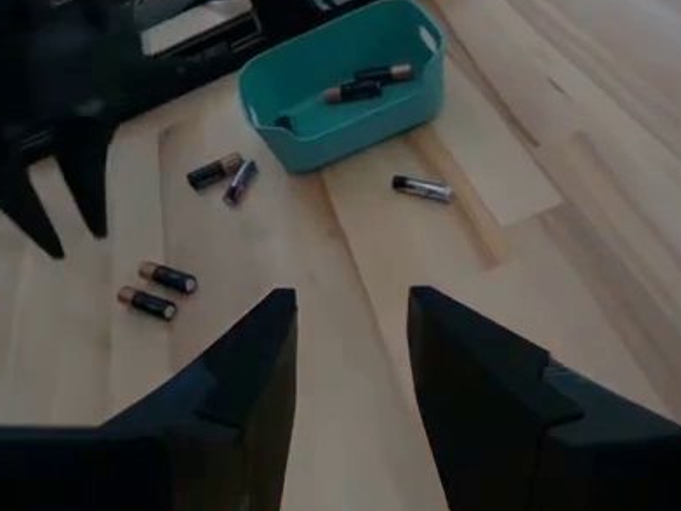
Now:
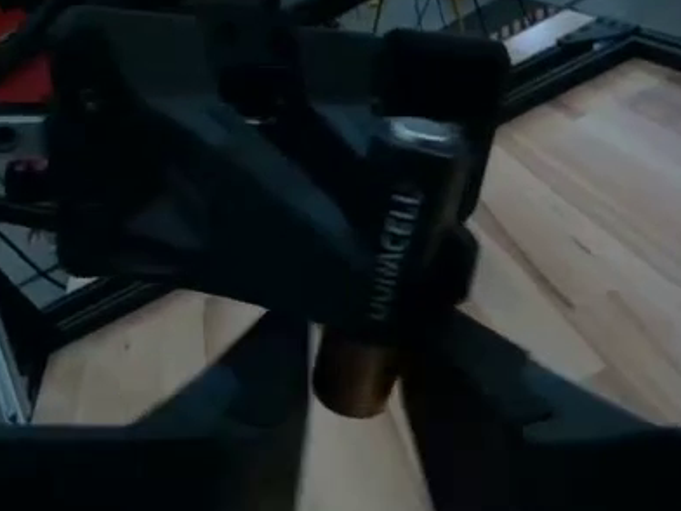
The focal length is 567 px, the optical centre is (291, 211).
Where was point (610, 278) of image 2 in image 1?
[580, 119]
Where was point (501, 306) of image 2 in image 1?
[464, 143]
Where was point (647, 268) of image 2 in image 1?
[618, 110]
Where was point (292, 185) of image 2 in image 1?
moved
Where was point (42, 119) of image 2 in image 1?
moved
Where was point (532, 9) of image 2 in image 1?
out of view
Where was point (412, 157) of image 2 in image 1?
moved
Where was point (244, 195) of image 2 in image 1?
moved
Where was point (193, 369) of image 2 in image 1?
[148, 198]
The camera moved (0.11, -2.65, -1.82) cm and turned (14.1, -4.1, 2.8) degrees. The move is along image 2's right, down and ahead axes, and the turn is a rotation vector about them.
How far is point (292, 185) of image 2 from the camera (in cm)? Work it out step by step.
Match in image 1: it moved, so can't triangulate
Depth by eye ~ 9.0 cm
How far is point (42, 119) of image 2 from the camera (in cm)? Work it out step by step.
Match in image 1: it moved, so can't triangulate
Depth by eye ~ 12.3 cm
